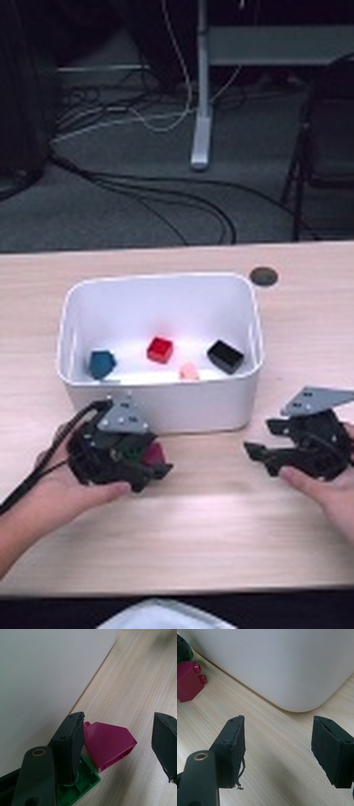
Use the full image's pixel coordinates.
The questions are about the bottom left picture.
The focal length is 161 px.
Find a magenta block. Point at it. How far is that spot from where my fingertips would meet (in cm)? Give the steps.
Where the fingertips would meet: at (119, 728), depth ≈ 11.4 cm
Magenta block: at (108, 743), depth ≈ 10.9 cm
Forward = object depth - fingertip depth = 10.9 - 11.4 = -0.5 cm
Right of the fingertips ≈ -0.8 cm
Down from the fingertips ≈ 1.0 cm
Total distance = √(forward² + right² + down²) = √((-0.5)² + (-0.8)² + 1.0²) = 1.4 cm
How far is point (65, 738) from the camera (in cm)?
7.4
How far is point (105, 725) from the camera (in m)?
0.115
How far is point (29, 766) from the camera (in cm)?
6.1
